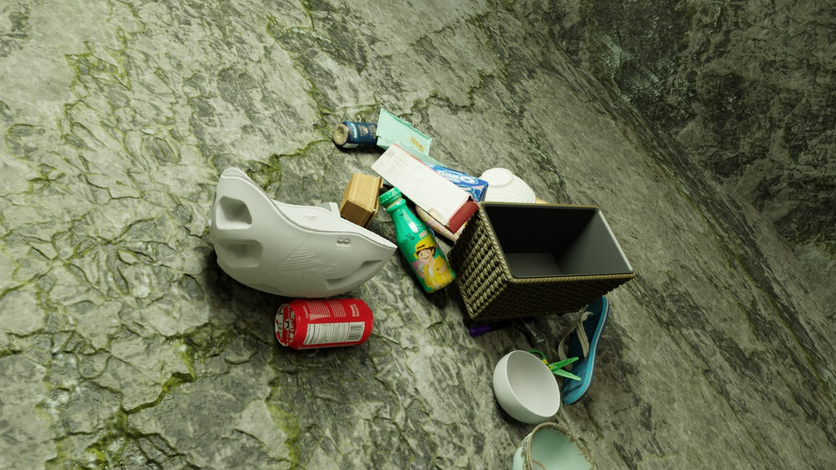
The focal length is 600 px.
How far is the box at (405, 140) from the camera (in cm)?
136.0
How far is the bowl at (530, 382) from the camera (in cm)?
110.8
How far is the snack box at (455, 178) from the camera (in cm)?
128.1
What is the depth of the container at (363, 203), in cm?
117.8
